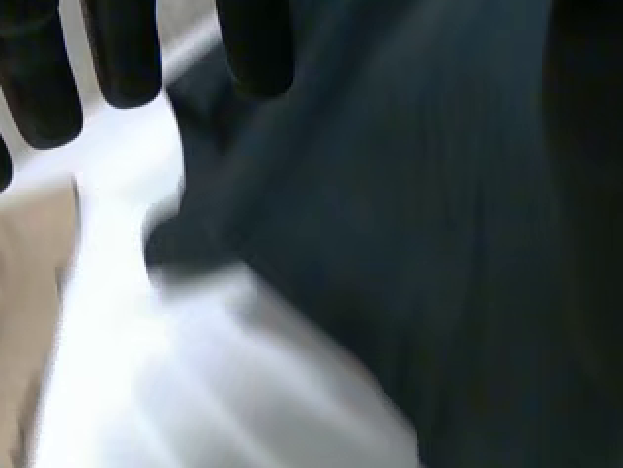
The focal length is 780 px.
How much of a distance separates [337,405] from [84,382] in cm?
12.6

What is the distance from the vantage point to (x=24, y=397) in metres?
0.31

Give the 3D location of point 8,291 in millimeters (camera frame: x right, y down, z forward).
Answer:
(-162, 31, 406)

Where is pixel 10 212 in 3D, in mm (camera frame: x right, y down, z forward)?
(-187, -14, 477)

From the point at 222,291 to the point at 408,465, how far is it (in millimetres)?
133

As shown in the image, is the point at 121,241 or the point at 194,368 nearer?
the point at 194,368

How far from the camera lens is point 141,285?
35.2 cm

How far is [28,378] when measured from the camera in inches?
12.52

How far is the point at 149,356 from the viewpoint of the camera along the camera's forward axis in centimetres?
29.9

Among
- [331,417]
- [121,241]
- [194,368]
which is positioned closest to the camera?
[331,417]

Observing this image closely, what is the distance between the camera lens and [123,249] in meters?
0.40

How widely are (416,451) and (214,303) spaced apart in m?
0.13

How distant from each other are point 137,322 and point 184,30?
18.75 inches

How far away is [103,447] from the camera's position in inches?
10.37

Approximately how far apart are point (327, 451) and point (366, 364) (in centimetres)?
3.5

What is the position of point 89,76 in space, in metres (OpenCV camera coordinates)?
(-0.201, -0.142, 0.708)

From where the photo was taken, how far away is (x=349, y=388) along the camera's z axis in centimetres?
23.2

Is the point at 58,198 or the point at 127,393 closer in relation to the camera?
the point at 127,393

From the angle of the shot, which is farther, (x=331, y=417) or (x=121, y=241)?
(x=121, y=241)

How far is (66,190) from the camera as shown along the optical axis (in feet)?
1.59

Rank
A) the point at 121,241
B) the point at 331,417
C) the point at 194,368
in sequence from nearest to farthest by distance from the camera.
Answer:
the point at 331,417
the point at 194,368
the point at 121,241

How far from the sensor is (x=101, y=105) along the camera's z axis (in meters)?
0.69

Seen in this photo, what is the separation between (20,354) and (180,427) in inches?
5.07
